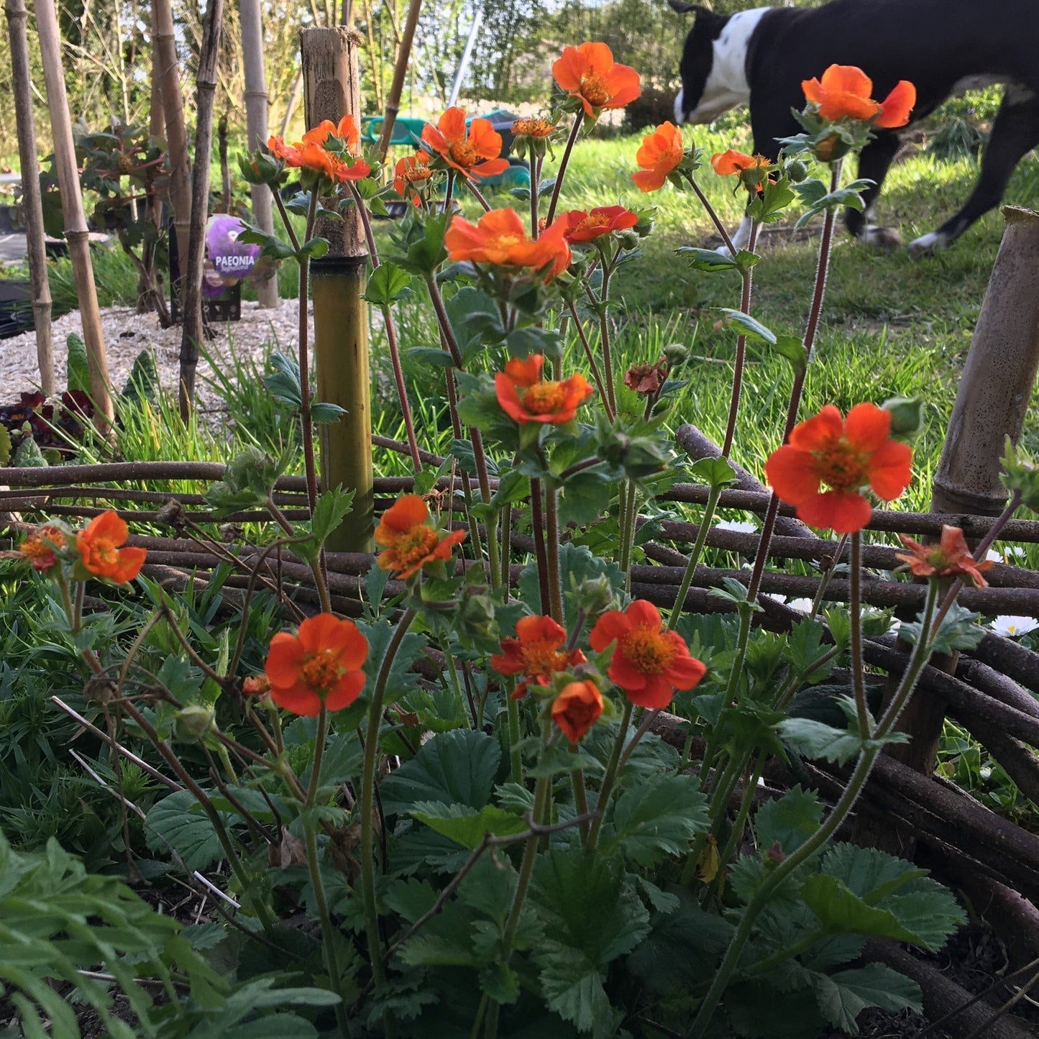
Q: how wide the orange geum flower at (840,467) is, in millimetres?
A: 35
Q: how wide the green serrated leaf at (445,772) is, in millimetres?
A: 41
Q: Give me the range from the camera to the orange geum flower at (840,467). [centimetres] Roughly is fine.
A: 37
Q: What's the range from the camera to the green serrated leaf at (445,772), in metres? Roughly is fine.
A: 0.48
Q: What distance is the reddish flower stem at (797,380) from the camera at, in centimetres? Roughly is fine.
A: 46
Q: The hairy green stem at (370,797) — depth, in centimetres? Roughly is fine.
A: 42
